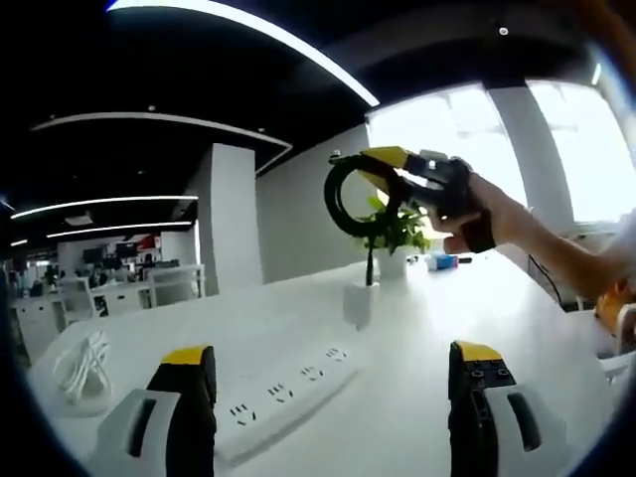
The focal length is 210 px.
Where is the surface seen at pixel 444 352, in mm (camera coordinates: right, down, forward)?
(162, 141, 234)

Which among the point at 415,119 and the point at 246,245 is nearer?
the point at 415,119

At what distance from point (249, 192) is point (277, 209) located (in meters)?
0.575

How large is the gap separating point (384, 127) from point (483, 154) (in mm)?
1295

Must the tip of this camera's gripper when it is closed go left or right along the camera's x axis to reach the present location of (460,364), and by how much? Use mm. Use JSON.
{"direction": "right", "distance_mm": 66}

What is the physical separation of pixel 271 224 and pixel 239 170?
1.119 metres

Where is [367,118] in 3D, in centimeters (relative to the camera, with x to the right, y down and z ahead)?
(53.6, -178.9, 241.0)

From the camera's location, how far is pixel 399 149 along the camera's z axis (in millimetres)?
195

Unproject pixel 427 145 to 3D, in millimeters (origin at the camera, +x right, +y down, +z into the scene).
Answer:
(1151, -1207, 1998)

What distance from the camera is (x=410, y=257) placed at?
1.260m

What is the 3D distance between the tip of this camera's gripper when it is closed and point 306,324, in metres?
0.329

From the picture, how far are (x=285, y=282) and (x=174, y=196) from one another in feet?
15.246

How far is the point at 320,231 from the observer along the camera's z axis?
3.016 meters

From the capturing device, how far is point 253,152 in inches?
129.98

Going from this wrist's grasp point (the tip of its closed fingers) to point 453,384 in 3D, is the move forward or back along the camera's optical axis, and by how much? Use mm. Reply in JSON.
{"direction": "back", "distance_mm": 53}

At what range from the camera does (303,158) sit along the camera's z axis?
3.098 m

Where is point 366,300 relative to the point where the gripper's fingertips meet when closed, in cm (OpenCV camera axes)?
(4.5, 0.5, 10.2)

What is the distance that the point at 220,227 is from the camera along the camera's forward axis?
9.282 ft

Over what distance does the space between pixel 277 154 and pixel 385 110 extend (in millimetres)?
1968

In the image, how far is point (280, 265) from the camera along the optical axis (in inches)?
141.52

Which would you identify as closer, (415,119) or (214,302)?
(214,302)

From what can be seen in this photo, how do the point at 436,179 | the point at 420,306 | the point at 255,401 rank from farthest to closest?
the point at 420,306
the point at 436,179
the point at 255,401

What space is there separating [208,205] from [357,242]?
2682 mm

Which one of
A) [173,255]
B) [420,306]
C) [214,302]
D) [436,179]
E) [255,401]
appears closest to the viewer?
[255,401]

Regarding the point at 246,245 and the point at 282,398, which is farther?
the point at 246,245

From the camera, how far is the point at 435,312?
1.277 feet

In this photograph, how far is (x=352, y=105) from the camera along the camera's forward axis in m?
2.415
